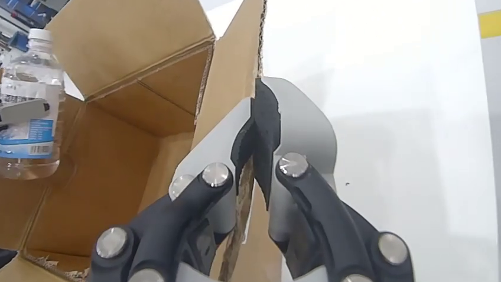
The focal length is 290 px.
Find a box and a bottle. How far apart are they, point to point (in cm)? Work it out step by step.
Box: pixel (134, 39), depth ≈ 33.8 cm
Bottle: pixel (26, 150), depth ≈ 31.4 cm
Difference across the image ≈ 17.2 cm
Depth difference = 33.8 − 31.4 = 2.4 cm
Total distance = √(difference across the image² + depth difference²) = √(17.2² + 2.4²) = 17.4 cm
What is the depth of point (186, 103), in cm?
41.4
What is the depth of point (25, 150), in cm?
31.4
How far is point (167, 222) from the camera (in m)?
0.072
